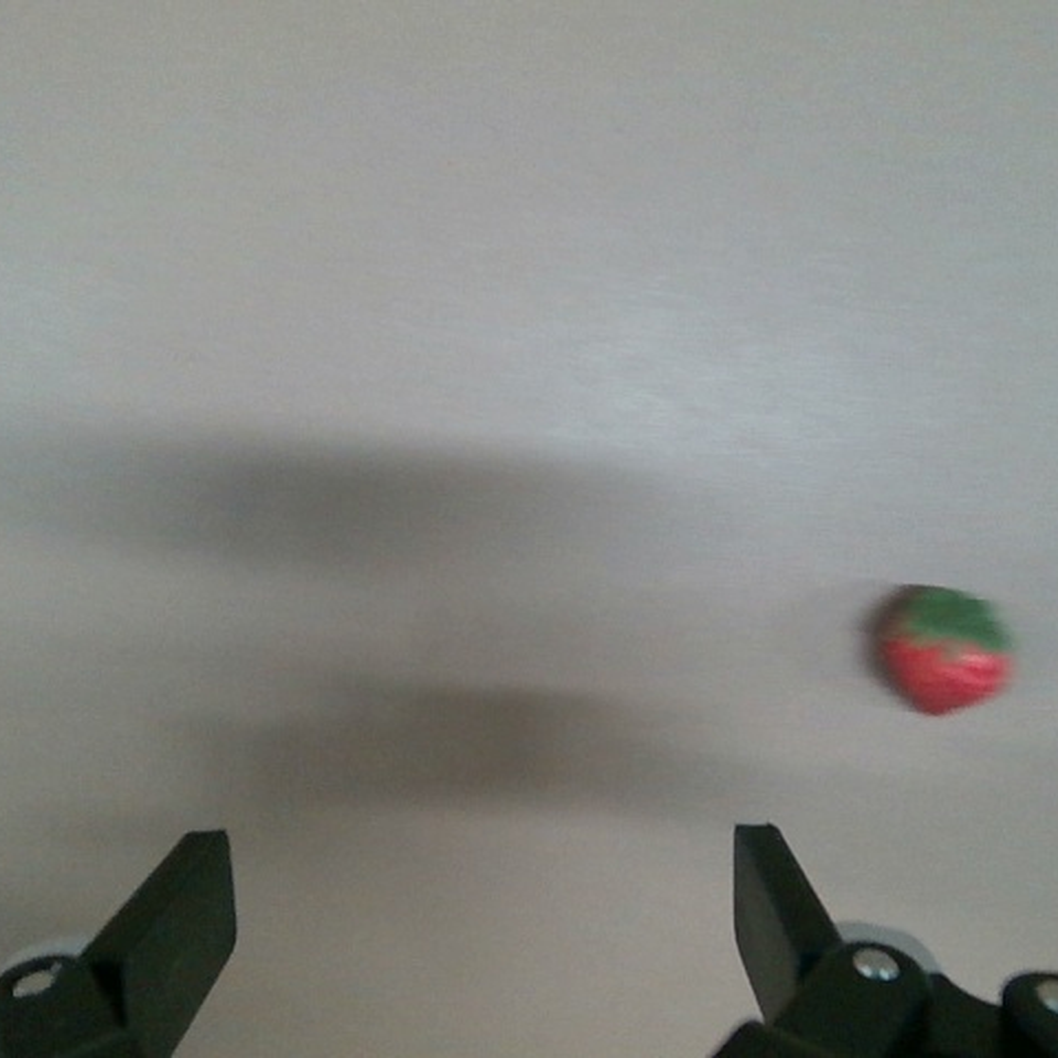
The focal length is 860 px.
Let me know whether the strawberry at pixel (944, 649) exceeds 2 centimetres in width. Yep.
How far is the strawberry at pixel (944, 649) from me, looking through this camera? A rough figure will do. 23 centimetres.
